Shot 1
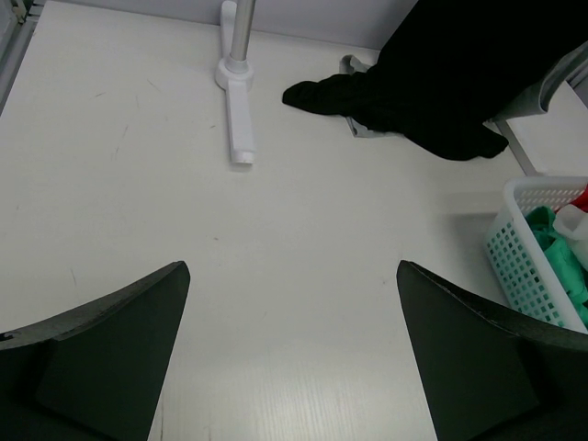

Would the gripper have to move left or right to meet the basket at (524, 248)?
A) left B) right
B
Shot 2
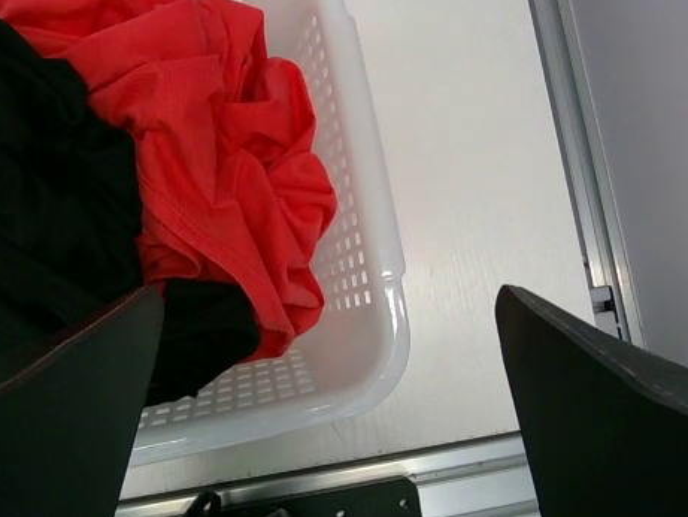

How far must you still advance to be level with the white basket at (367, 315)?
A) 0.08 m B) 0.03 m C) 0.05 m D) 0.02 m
A
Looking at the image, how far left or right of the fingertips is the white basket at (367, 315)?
right: 0.02 m
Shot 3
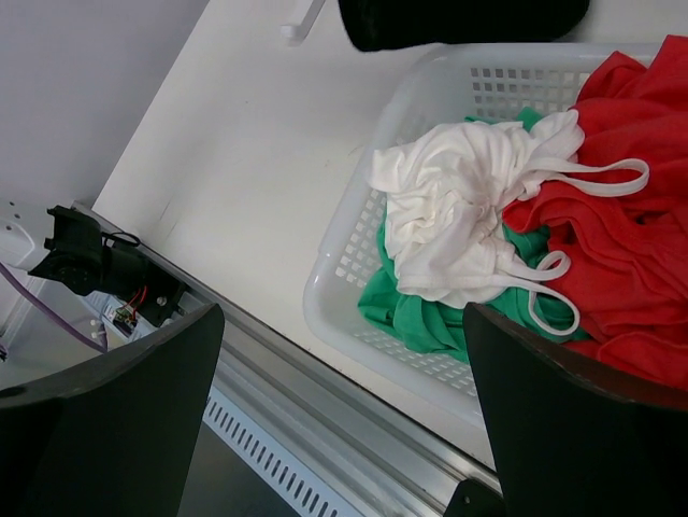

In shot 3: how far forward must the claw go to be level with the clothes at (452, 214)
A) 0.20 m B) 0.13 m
B
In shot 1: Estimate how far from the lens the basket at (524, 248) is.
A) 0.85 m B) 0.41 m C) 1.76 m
B
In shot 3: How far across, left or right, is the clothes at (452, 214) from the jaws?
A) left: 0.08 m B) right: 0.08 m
B
